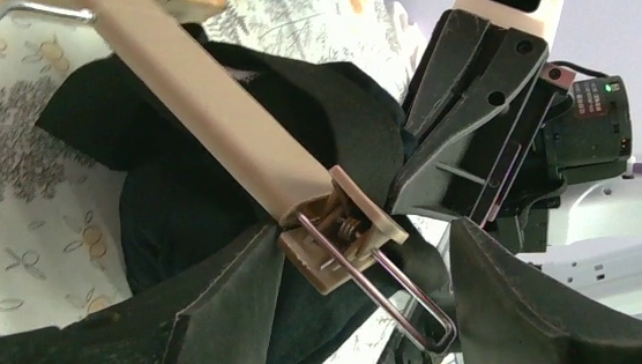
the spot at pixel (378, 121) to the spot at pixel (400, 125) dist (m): 0.013
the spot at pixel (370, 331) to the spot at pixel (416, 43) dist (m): 0.479
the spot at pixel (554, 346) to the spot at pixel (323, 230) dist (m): 0.087
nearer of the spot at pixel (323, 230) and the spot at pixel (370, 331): spot at pixel (323, 230)
